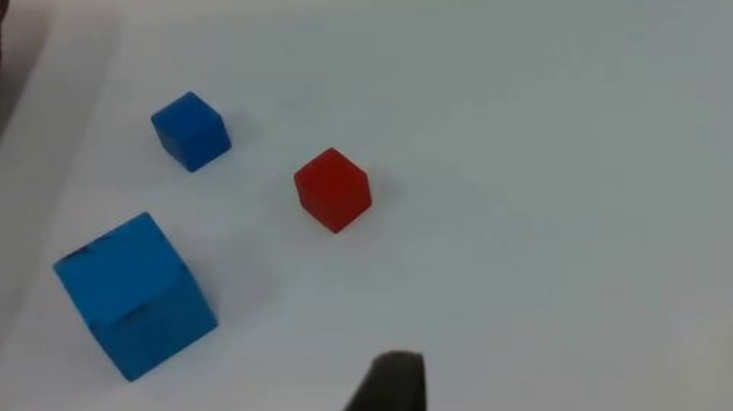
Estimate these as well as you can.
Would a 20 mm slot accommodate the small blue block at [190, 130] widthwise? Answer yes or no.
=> no
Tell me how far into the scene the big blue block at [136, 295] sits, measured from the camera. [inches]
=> 16.0
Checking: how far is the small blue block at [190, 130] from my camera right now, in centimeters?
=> 49.9
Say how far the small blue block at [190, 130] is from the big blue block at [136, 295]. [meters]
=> 0.123
